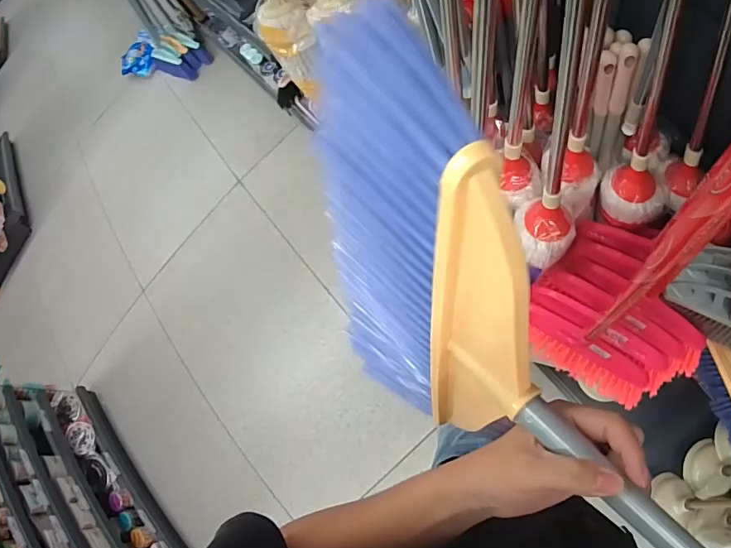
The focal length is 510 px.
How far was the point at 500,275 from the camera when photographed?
229mm

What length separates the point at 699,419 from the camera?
41.20 inches

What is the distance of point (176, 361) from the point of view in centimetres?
188.6

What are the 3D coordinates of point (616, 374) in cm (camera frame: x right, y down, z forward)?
(41.8, 16.6, 76.3)

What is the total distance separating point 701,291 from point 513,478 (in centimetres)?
58.5

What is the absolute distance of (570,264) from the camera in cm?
83.8

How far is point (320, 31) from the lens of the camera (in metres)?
0.250

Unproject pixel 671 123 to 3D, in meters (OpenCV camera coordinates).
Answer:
(0.510, -0.283, 0.742)

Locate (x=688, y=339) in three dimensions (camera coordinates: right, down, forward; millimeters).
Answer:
(551, 103, 741)

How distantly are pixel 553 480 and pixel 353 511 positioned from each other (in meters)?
0.165

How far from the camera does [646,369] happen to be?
766 millimetres

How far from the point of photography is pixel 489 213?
0.703 feet

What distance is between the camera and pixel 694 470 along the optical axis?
3.089 feet

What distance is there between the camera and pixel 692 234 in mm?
379
